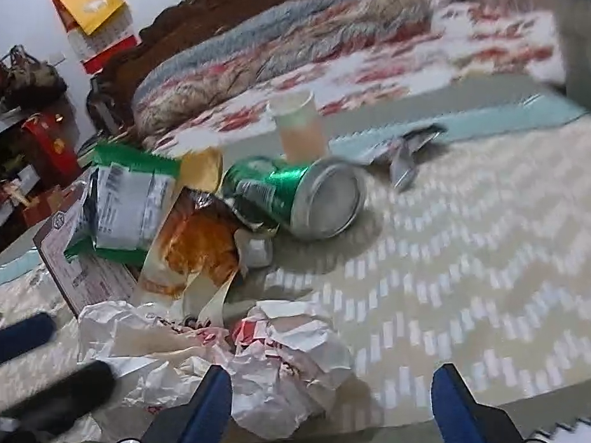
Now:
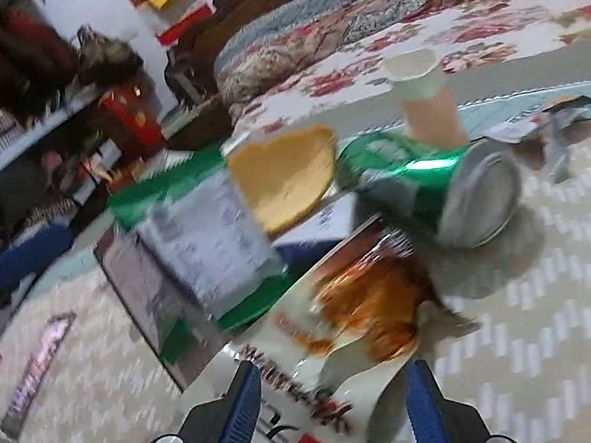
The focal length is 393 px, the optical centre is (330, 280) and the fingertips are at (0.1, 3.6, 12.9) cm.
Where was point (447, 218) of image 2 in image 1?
[296, 213]
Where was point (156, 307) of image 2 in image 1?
[78, 285]
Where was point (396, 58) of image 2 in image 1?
[295, 96]
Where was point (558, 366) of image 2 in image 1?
[380, 313]
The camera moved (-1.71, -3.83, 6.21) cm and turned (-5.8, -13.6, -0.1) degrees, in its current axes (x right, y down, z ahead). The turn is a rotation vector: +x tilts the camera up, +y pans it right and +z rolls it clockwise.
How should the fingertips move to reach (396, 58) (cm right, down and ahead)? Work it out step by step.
In image 1: (295, 96)
Lens distortion: too large to triangulate
Estimated depth ≈ 25.3 cm
Right of the camera ≈ 4.8 cm
Down from the camera ≈ -16.3 cm
Offset = (right, down, depth) − fingertips = (4.8, -16.3, 25.3) − (0.1, 3.6, 12.9) = (4.7, -19.9, 12.4) cm
Between the fingers? no
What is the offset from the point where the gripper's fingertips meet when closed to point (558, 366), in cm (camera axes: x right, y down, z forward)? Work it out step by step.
In image 1: (380, 313)
Lens distortion: too large to triangulate
Estimated depth ≈ 14.0 cm
Right of the camera ≈ 9.4 cm
Down from the camera ≈ 3.6 cm
Offset = (right, down, depth) − fingertips = (9.4, 3.6, 14.0) − (0.1, 3.6, 12.9) = (9.3, 0.0, 1.1) cm
Between the fingers? no
